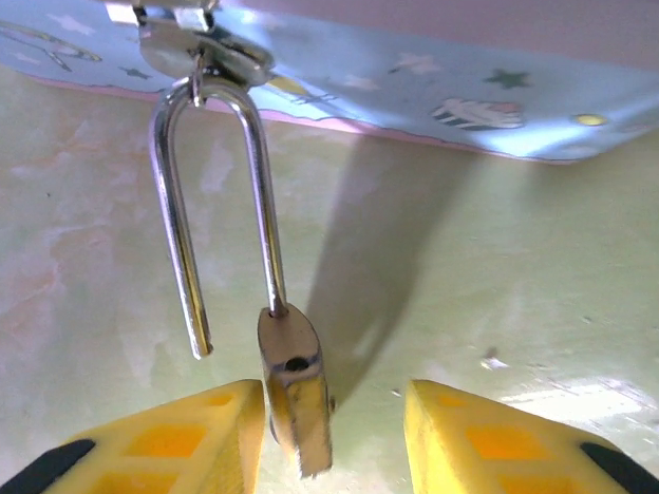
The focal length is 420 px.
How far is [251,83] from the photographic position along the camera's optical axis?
0.075 metres

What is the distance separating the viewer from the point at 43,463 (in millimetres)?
58

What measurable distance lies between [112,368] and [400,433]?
0.086 m

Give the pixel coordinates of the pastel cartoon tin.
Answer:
(433, 81)

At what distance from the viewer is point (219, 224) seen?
0.385ft

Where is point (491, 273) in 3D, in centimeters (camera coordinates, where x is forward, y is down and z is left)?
(10.6, 0.7, -4.2)

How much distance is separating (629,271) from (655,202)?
18mm

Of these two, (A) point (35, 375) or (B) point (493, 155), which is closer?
(B) point (493, 155)

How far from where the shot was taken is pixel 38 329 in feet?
0.416

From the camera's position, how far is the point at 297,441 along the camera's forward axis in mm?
92

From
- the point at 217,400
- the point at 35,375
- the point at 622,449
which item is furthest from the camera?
the point at 35,375

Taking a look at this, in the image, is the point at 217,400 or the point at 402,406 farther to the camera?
the point at 402,406

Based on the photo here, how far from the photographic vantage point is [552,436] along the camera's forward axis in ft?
0.215

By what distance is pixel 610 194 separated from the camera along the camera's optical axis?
0.102 meters

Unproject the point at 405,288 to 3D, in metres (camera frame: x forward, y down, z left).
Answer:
(0.110, 0.011, -0.020)

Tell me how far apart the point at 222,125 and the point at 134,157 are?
0.094 feet

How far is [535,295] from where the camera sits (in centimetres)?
10.5

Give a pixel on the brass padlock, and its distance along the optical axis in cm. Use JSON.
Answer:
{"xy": [296, 393], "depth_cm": 8.7}
